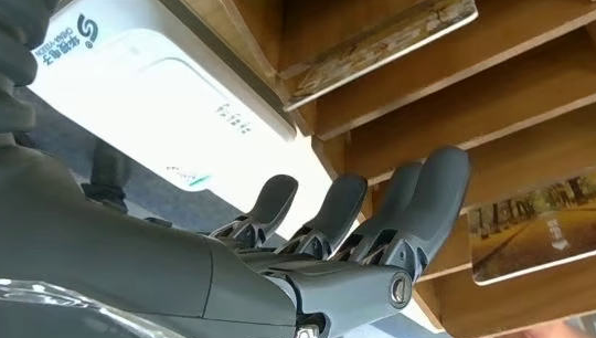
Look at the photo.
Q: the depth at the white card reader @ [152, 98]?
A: Somewhere near 240 mm.
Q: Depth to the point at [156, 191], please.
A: Its depth is about 1677 mm.
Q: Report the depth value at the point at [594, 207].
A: It's about 136 mm away.
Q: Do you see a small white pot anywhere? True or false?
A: False
